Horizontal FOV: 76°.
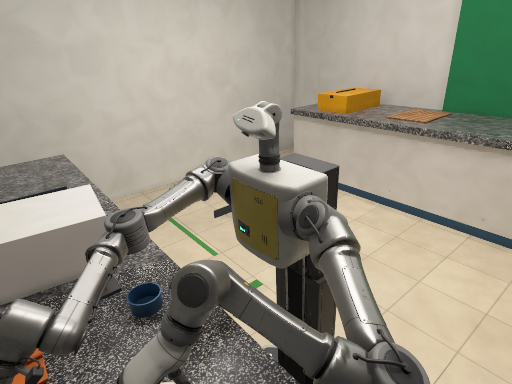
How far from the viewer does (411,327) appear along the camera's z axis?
6.874ft

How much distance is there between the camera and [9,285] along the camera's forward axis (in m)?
1.098

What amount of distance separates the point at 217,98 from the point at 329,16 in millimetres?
1953

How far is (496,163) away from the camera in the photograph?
2720mm

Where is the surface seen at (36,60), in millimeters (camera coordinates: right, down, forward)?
(-2159, -1294, 3236)

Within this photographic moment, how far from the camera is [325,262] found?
2.373ft

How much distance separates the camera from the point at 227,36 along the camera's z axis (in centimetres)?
446.6

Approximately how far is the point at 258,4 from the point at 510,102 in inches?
131.23

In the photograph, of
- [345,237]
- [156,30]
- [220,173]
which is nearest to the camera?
[345,237]

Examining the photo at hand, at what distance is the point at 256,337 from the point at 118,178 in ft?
9.353

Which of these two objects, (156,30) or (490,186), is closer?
(490,186)

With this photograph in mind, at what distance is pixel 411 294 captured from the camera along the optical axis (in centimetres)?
236.7

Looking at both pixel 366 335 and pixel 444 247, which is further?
pixel 444 247

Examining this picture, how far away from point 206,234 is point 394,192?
80.24 inches

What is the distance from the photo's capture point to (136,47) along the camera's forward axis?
3.780 meters

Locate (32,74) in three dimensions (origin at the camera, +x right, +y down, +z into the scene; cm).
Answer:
(-220.7, -116.0, 324.8)

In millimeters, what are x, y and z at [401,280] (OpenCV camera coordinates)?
(1110, 675, 2509)

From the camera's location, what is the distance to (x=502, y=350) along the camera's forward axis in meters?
1.914

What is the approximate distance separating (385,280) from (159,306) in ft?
6.516

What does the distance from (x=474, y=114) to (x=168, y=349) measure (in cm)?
401.6

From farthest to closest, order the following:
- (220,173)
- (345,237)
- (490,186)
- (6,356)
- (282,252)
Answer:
1. (490,186)
2. (220,173)
3. (282,252)
4. (345,237)
5. (6,356)

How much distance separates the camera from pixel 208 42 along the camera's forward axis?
4317 millimetres
